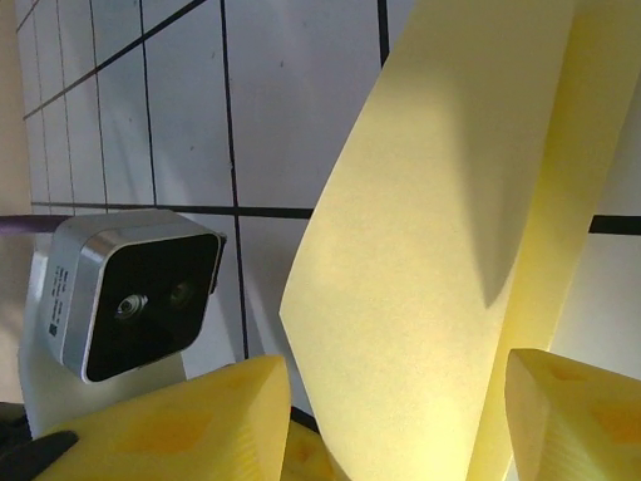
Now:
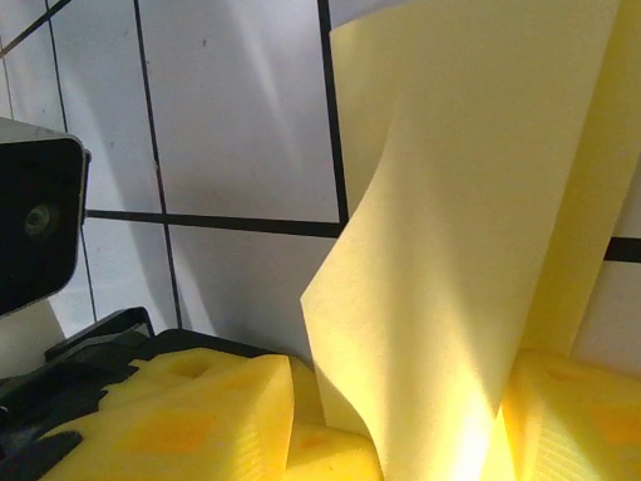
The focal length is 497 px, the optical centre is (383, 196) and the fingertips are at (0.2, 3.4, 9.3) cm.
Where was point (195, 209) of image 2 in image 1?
[264, 202]
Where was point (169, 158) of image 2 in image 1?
[243, 159]
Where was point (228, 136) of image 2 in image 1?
[298, 141]
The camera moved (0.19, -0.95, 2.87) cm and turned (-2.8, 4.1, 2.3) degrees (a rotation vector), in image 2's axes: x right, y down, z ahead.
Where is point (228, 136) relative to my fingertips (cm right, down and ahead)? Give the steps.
Match in image 1: (298, 141)
Lens distortion: small
With the camera's turn undone = (298, 141) rotated by (2.8, -4.1, -2.3) degrees = (257, 119)
Parallax in x = 257 - 228 = 29 px
Pixels from centre = 257 - 383 = -126 px
Depth = (focal length × move right - pixels from centre × move ahead) / parallax = (497 × 0.19 - (-126) × 2.87) / 29 = (94.43 - (-361.62)) / 29 = 456.05 / 29 = 15.7 cm
Right of the camera = (x - centre x) × depth / focal length = (228 - 383) × 15.7 / 497 = -4.9 cm
Down from the camera = (y - centre y) × depth / focal length = (136 - 196) × 15.7 / 497 = -1.9 cm
From the fingertips = (right, down, depth) - fingertips = (-4.9, -1.9, 15.7) - (0.2, 3.4, 9.3) = (-5.1, -5.3, 6.4) cm
Between the fingers? no
